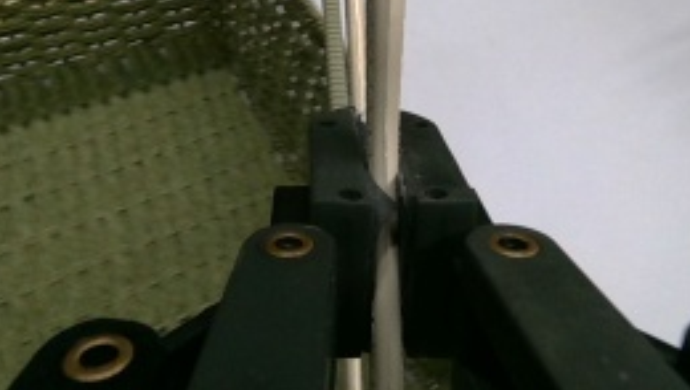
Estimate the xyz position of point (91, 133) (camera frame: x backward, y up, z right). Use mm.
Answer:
(-339, 37, -152)

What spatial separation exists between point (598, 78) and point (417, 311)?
430 mm

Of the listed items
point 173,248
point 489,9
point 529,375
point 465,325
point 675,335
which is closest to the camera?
point 529,375

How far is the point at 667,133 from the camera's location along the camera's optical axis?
1.443ft

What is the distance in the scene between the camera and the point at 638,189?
0.407m

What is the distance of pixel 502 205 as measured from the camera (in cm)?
37.7

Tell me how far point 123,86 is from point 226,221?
11.7 centimetres

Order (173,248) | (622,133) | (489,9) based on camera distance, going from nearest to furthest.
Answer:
(173,248) → (622,133) → (489,9)

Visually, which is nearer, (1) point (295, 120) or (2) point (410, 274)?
(2) point (410, 274)

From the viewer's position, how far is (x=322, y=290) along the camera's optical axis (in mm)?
68

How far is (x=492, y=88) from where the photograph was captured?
1.409 ft

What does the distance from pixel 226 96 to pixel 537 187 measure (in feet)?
0.707

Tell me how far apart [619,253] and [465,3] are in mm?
232

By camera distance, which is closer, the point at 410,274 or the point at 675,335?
the point at 410,274

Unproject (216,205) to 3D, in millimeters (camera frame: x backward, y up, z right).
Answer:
(-332, -6, -74)

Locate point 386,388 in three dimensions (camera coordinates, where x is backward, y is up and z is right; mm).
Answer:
(-92, -30, 6)

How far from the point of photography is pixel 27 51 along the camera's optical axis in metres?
0.337

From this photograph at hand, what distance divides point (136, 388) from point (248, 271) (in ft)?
0.060

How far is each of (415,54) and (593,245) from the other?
184 mm

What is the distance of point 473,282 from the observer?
2.98 inches

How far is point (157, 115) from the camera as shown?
355mm

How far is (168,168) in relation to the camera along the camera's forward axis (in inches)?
13.29
